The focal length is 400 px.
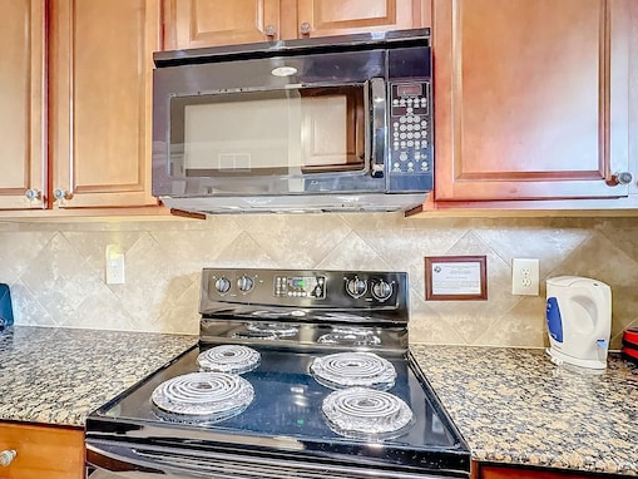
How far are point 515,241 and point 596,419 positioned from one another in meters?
0.64

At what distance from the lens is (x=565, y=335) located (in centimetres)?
119

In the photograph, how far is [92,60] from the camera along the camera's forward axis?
1.16 m

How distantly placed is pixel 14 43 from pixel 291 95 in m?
0.95

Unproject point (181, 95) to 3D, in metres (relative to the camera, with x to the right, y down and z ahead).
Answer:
(-0.38, -0.39, 1.05)

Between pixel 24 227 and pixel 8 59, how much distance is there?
2.18 feet

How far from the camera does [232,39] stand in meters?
1.10

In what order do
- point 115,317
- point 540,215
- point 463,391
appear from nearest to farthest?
point 463,391
point 540,215
point 115,317

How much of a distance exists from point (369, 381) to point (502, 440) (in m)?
0.35

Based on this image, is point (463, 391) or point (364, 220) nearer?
point (463, 391)

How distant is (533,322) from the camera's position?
1.37 meters

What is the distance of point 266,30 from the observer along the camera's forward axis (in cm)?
109

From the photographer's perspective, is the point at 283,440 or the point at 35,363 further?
the point at 35,363

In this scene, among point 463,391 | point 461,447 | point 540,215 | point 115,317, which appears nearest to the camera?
point 461,447

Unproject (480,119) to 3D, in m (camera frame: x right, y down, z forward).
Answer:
(0.41, -0.31, 1.05)

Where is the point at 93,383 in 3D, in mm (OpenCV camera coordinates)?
(-576, 365, 968)

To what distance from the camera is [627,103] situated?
102 centimetres

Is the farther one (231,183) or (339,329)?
(339,329)

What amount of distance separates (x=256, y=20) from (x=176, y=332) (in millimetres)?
1104

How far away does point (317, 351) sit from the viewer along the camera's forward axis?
1.30 m

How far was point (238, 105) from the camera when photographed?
104 cm

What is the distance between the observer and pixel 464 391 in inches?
38.4

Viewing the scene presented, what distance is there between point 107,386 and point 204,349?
39 cm
